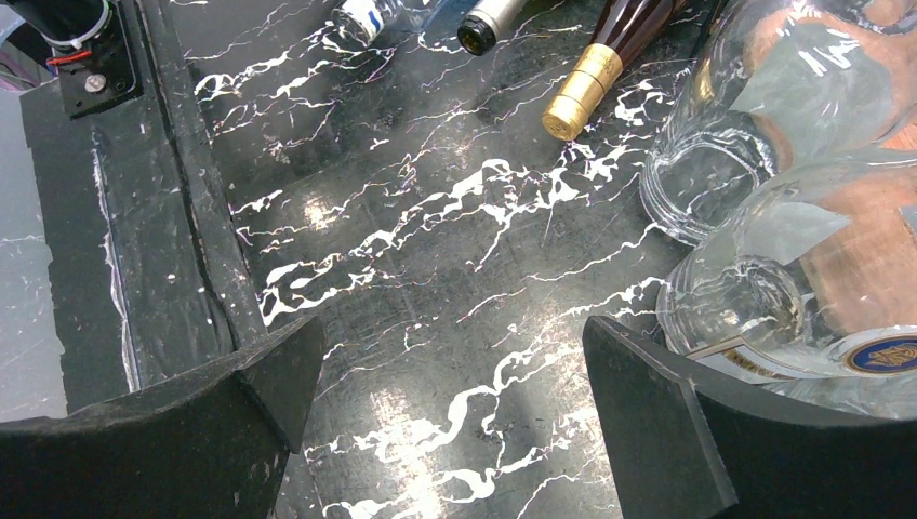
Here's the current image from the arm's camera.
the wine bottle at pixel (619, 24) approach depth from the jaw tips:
251 mm
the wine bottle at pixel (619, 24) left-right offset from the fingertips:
Right: 116 mm
